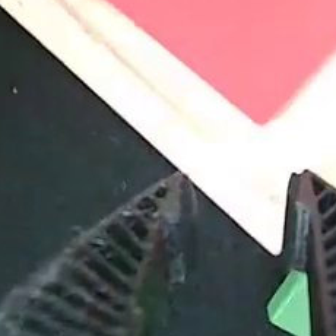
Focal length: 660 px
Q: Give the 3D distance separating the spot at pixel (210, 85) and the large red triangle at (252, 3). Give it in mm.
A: My estimate is 24 mm.
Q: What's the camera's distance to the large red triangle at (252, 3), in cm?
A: Its depth is about 15.9 cm.
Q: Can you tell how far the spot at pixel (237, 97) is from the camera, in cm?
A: 16.8 cm.
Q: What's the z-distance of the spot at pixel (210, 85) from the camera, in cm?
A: About 16.9 cm from the camera.
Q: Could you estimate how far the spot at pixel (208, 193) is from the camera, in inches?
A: About 7.0 in from the camera.
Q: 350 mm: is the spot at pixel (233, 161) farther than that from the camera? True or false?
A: false
